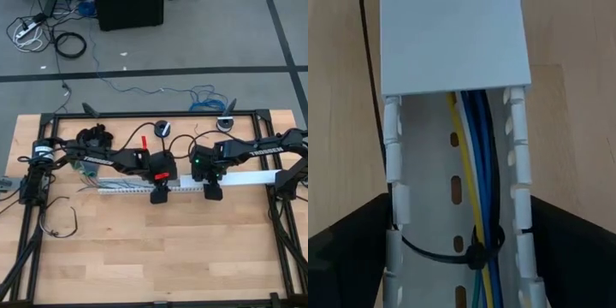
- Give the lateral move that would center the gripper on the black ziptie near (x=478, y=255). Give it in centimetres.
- 0.7 cm right
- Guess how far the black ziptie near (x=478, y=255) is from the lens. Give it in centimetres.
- 10.8 cm
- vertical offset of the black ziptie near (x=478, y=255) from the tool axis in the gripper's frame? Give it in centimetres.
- 1.8 cm down
